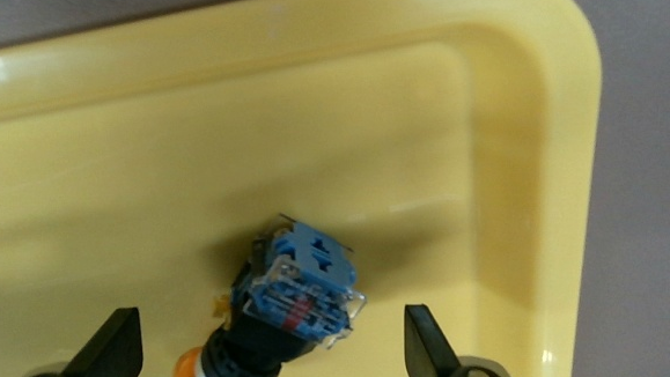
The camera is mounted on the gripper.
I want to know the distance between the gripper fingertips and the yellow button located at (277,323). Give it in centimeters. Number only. 2.2
